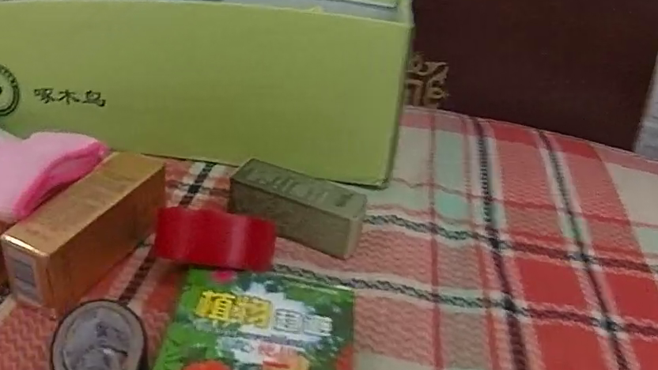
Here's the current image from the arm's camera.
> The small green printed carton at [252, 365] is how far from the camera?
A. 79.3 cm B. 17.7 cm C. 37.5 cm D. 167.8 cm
B
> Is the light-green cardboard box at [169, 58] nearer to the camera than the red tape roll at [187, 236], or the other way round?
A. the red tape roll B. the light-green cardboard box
A
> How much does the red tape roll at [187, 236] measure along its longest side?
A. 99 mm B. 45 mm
B
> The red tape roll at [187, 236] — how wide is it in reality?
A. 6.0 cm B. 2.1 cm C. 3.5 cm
B
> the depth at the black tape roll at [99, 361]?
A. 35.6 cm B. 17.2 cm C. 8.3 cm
B
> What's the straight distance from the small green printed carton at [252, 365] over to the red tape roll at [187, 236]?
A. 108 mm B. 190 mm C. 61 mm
C
